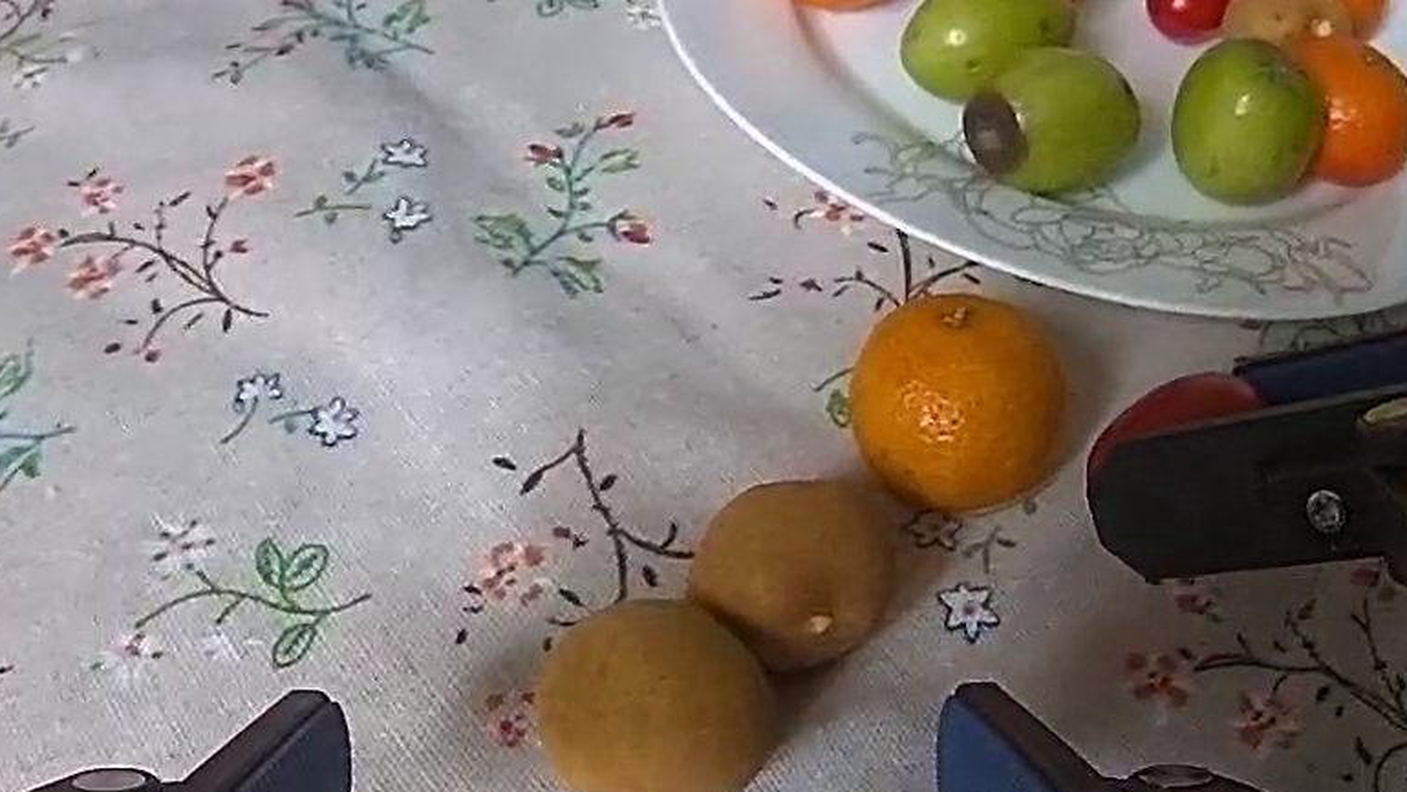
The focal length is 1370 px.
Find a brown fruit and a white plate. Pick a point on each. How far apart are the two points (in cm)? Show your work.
Brown fruit: pixel (794, 562), depth ≈ 17.9 cm
White plate: pixel (815, 83), depth ≈ 26.8 cm
Offset across the image ≈ 8.5 cm
Depth offset = 26.8 - 17.9 = 8.9 cm
Straight-line distance = sqrt(offset across the image^2 + depth offset^2) = sqrt(8.5^2 + 8.9^2) = 12.3 cm
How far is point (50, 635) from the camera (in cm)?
19.0
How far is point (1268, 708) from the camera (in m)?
0.18
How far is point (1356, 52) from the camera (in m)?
0.25
